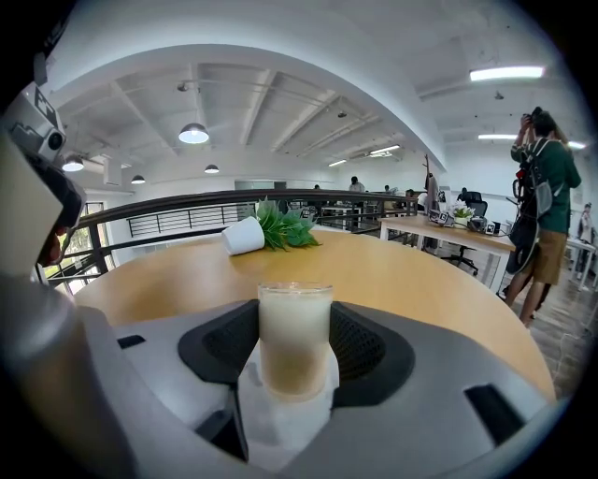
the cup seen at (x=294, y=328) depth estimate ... 7cm.
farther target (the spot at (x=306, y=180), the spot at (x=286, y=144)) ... The spot at (x=306, y=180).
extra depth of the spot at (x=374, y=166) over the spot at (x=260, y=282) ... 510cm.
